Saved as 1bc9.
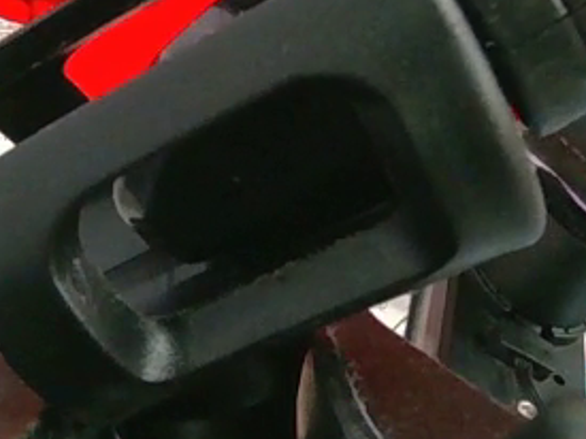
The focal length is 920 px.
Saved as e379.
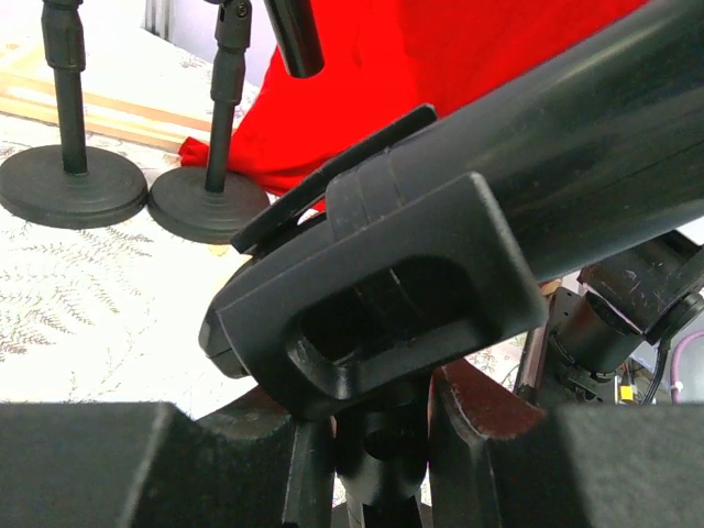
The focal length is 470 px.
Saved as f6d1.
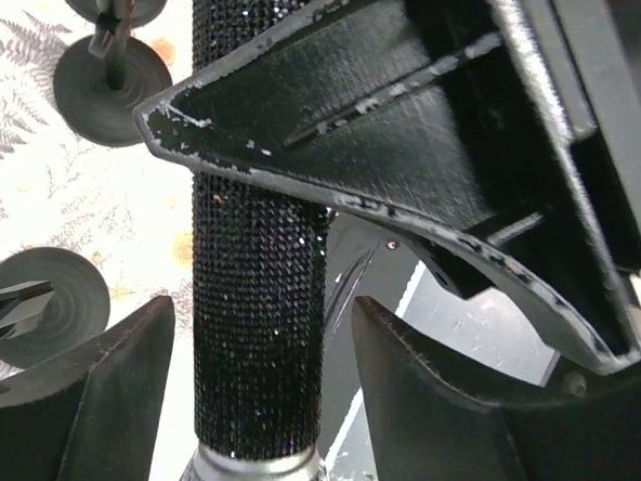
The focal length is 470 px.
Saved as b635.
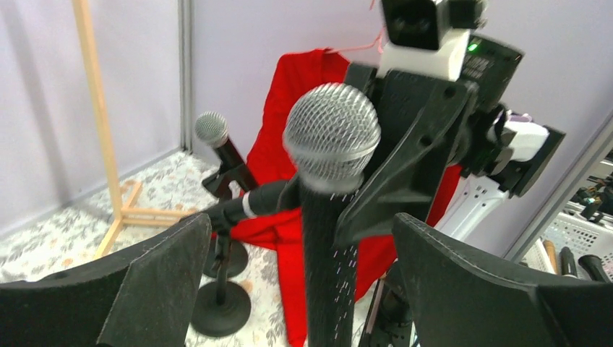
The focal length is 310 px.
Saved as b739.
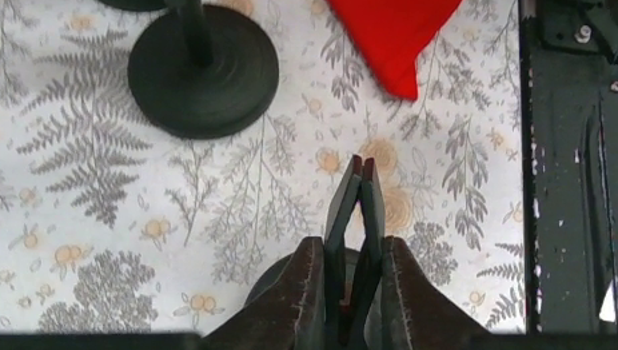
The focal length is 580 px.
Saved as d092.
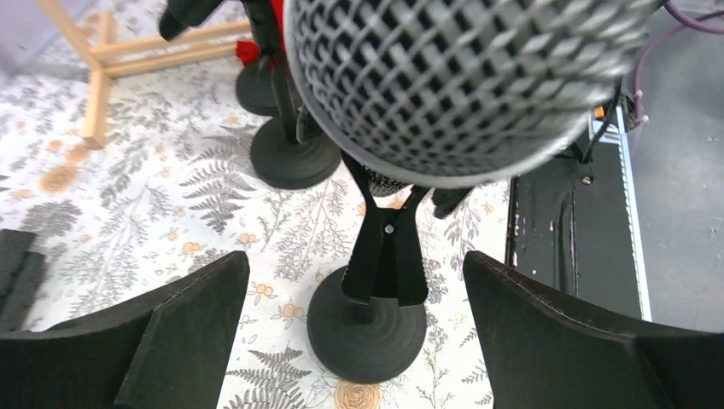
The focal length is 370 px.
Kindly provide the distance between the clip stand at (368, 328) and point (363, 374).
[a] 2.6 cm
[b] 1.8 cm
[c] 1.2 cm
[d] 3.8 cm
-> [d]
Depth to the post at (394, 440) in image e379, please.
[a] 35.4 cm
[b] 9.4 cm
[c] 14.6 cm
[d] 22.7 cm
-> [b]
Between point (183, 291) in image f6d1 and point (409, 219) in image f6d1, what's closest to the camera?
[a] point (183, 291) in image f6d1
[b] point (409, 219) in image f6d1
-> [b]
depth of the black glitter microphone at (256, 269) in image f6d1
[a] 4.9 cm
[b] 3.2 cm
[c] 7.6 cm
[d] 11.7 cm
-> [d]
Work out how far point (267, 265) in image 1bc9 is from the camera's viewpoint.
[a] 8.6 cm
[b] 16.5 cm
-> [a]
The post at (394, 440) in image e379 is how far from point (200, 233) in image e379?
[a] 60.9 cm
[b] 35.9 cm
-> [b]
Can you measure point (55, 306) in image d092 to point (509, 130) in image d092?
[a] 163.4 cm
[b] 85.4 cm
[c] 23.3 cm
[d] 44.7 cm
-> [d]
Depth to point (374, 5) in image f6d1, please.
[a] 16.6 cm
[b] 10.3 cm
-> [b]
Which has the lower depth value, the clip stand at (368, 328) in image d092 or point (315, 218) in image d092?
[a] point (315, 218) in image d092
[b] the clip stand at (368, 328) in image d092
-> [b]
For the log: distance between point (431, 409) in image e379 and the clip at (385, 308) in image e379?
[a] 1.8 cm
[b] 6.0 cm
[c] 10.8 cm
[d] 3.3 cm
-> [d]
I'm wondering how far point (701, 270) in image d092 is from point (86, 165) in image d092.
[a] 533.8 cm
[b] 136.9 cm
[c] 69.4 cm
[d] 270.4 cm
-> [c]
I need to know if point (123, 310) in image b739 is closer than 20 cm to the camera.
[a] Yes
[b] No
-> [b]
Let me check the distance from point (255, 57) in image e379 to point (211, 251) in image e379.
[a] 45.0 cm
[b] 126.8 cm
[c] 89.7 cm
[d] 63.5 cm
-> [a]
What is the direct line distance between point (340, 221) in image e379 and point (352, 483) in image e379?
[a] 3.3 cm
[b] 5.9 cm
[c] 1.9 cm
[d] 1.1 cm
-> [b]
